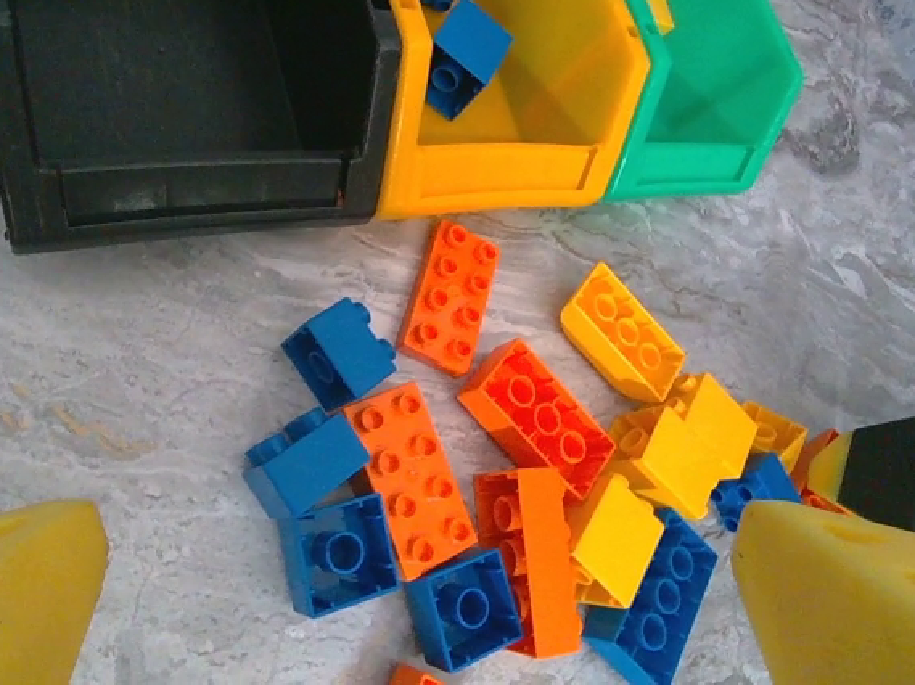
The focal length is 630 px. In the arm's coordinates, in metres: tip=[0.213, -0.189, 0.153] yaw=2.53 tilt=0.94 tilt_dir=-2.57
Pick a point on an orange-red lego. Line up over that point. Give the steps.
Orange-red lego: pixel (439, 335)
Going straight down, the gripper lands at: (226, 549)
Offset right in the image ~ 0.073 m
Offset up in the image ~ 0.082 m
Image right, in the arm's axes = (cos(yaw), sin(yaw)) = (cos(2.53), sin(2.53)) = (-0.819, 0.574)
Image up, in the arm's axes = (-sin(yaw), cos(yaw)) = (-0.574, -0.819)
Move = offset right * image right + offset up * image up = 0.073 * (-0.819, 0.574) + 0.082 * (-0.574, -0.819) = (-0.107, -0.025) m
Goal = tip + move = (0.213, -0.189) + (-0.107, -0.025) = (0.106, -0.214) m
Distance to move = sqrt((-0.107)**2 + (-0.025)**2) = 0.110 m
Lined up already (within 0.02 m)? 0.110 >= 0.02, so no
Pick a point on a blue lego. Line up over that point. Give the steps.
Blue lego: pixel (471, 42)
Going straight down, the gripper lands at: (226, 549)
Offset right in the image ~ 0.077 m
Offset up in the image ~ 0.215 m
Image right, in the arm's axes = (cos(yaw), sin(yaw)) = (cos(2.53), sin(2.53)) = (-0.819, 0.574)
Image up, in the arm's axes = (-sin(yaw), cos(yaw)) = (-0.574, -0.819)
Move = offset right * image right + offset up * image up = 0.077 * (-0.819, 0.574) + 0.215 * (-0.574, -0.819) = (-0.186, -0.132) m
Goal = tip + move = (0.213, -0.189) + (-0.186, -0.132) = (0.027, -0.321) m
Distance to move = sqrt((-0.186)**2 + (-0.132)**2) = 0.228 m
Lined up already (within 0.02 m)? 0.228 >= 0.02, so no
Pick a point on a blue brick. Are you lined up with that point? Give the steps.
Blue brick: pixel (463, 613)
Going straight down, the gripper lands at: (226, 549)
Offset right in the image ~ 0.084 m
Offset up in the image ~ -0.020 m
Image right, in the arm's axes = (cos(yaw), sin(yaw)) = (cos(2.53), sin(2.53)) = (-0.819, 0.574)
Image up, in the arm's axes = (-sin(yaw), cos(yaw)) = (-0.574, -0.819)
Move = offset right * image right + offset up * image up = 0.084 * (-0.819, 0.574) + (-0.020) * (-0.574, -0.819) = (-0.057, 0.065) m
Goal = tip + move = (0.213, -0.189) + (-0.057, 0.065) = (0.156, -0.124) m
Distance to move = sqrt((-0.057)**2 + 0.065**2) = 0.086 m
Lined up (within 0.02 m)? 0.086 >= 0.02, so no
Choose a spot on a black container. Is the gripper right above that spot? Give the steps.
Black container: pixel (188, 69)
Going straight down, the gripper lands at: (226, 549)
Offset right in the image ~ -0.038 m
Offset up in the image ~ 0.181 m
Image right, in the arm's axes = (cos(yaw), sin(yaw)) = (cos(2.53), sin(2.53)) = (-0.819, 0.574)
Image up, in the arm's axes = (-sin(yaw), cos(yaw)) = (-0.574, -0.819)
Move = offset right * image right + offset up * image up = -0.038 * (-0.819, 0.574) + 0.181 * (-0.574, -0.819) = (-0.073, -0.170) m
Goal = tip + move = (0.213, -0.189) + (-0.073, -0.170) = (0.140, -0.359) m
Distance to move = sqrt((-0.073)**2 + (-0.170)**2) = 0.185 m
Lined up (within 0.02 m)? 0.185 >= 0.02, so no
